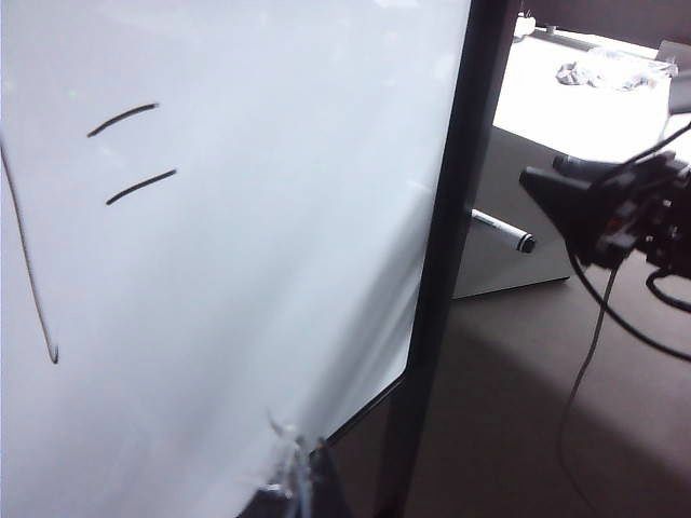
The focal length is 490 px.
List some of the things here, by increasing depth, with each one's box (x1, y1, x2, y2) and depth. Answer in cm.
whiteboard: [2, 0, 470, 518], 23.2 cm
clear plastic bag: [556, 47, 678, 91], 108.3 cm

